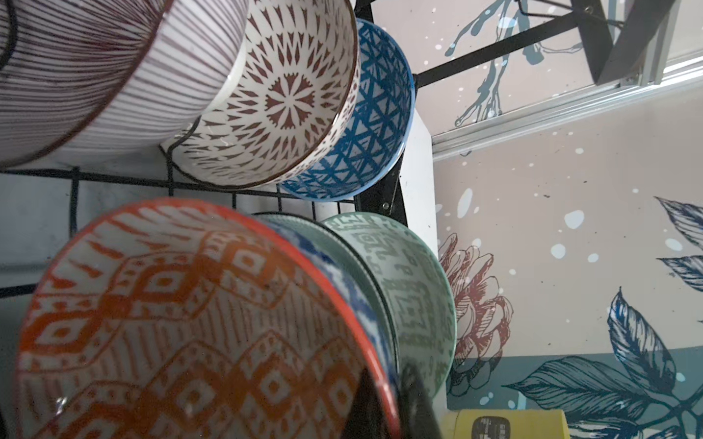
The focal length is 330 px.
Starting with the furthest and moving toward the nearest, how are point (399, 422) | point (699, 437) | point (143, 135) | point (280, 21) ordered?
point (699, 437) > point (280, 21) > point (143, 135) > point (399, 422)

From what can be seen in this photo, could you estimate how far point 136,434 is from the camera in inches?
5.14

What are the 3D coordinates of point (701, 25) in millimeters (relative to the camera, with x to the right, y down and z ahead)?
(579, -301, 459)

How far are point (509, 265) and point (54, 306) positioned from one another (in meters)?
0.599

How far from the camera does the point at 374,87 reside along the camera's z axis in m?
0.207

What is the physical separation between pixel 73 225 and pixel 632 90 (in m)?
0.780

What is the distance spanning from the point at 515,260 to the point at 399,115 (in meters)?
0.479

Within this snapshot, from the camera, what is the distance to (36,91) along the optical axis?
0.141 meters

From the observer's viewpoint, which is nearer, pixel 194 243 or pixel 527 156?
pixel 194 243

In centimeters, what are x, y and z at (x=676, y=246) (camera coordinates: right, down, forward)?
(48.6, 3.9, 44.3)

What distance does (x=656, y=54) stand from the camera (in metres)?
0.471

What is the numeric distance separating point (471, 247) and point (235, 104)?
1.761 ft

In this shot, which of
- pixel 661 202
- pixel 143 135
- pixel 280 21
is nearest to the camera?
pixel 143 135

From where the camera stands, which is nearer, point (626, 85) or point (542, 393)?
point (542, 393)

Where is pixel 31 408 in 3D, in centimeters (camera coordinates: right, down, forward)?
(-9.3, 5.1, 11.4)

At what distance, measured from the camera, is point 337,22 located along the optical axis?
16.4cm

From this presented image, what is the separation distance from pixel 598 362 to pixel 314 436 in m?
0.510

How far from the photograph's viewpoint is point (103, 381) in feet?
0.415

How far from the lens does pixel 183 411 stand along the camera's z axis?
0.450 ft

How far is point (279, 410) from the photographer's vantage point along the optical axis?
0.447ft

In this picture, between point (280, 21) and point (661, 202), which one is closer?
point (280, 21)

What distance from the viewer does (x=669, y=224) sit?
0.457 m

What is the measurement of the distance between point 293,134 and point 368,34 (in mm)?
75
